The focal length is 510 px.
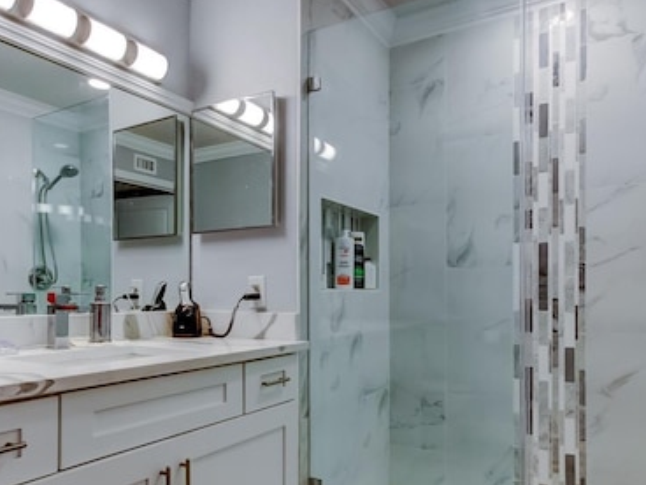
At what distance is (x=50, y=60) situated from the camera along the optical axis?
1658 millimetres

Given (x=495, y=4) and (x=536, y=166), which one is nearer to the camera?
(x=495, y=4)

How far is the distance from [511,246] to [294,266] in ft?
2.52

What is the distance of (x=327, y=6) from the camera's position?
2.14 m

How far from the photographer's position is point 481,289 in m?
1.97

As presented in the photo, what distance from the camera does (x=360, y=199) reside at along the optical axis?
88.1 inches

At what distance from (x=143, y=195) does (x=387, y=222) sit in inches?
40.6

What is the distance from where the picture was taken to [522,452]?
66.3 inches

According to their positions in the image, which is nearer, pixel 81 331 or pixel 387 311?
pixel 81 331

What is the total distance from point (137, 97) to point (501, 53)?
1350 millimetres

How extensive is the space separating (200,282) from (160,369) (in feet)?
2.96

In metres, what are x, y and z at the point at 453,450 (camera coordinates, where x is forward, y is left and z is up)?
(2.05, -0.53, -0.85)

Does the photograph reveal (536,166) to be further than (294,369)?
Yes

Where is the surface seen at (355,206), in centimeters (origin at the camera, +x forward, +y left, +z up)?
(222, -13, 15)

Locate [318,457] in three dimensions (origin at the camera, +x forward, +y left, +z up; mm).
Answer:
(1916, 19, -831)

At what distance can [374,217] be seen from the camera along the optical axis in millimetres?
2289

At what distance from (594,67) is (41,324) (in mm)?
2306

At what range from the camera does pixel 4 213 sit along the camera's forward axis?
1.49 m

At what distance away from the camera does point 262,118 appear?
6.50 feet

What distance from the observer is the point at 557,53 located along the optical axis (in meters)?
2.29

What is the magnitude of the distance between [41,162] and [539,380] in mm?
2079
